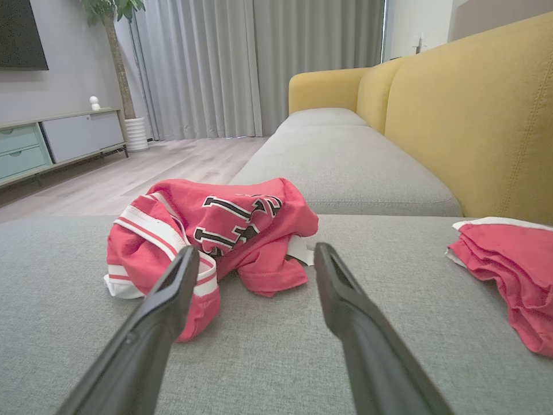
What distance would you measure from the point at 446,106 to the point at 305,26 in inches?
119.66

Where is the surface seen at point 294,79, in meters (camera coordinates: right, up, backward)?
(0.163, 1.192, -2.773)

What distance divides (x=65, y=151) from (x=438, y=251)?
8.768 feet

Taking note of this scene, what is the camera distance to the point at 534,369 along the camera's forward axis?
19.5 cm

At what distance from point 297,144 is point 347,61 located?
280.0 centimetres

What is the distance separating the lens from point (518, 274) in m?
0.238

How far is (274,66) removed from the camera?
347.8 cm

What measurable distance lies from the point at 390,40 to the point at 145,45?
2835 mm

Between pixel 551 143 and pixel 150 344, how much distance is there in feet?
2.190

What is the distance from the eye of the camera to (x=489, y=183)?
582mm

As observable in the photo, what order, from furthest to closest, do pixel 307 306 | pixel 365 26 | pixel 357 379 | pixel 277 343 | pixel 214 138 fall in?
1. pixel 214 138
2. pixel 365 26
3. pixel 307 306
4. pixel 277 343
5. pixel 357 379

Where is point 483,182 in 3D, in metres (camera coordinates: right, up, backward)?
(0.412, 0.049, -0.597)

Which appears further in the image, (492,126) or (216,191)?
(492,126)

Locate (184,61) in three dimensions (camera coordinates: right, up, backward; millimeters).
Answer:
(-1154, 1809, -3568)

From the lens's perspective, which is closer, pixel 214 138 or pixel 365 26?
pixel 365 26

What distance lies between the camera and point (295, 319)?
9.36 inches

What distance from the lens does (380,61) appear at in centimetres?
332.6

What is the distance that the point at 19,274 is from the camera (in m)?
0.313

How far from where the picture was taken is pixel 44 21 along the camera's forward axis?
2.347 metres

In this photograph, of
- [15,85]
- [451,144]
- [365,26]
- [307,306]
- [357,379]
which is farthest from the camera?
[365,26]

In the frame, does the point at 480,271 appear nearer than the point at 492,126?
Yes

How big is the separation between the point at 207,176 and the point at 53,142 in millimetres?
1230

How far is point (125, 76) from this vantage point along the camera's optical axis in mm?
3120
